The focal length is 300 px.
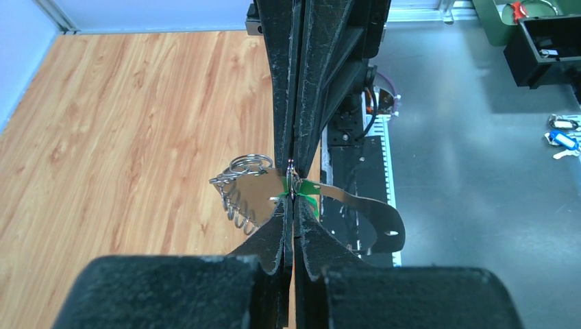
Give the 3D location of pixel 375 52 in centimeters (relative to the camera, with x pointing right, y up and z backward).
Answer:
(4.5, 6.4, -16.5)

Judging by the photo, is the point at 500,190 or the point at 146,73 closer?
the point at 500,190

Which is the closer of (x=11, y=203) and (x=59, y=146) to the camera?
(x=11, y=203)

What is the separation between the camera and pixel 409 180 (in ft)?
1.751

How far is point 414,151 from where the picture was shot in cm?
55.9

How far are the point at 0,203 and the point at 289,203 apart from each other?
2.355ft

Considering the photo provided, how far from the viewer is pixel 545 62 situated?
0.537 metres

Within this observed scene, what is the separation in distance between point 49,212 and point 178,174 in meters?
0.250

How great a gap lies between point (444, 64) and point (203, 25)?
62.3cm

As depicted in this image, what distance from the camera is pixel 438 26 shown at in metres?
0.703

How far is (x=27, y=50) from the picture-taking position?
2.379ft

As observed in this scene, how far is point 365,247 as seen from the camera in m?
0.486

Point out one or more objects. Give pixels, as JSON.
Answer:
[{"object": "dark metal key", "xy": [373, 216]}]

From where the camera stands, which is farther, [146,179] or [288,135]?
[146,179]

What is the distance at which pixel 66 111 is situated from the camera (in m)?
0.662

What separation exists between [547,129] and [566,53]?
0.206 meters

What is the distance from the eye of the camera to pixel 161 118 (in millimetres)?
634

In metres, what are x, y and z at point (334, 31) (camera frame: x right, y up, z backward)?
(0.015, 0.052, -0.112)
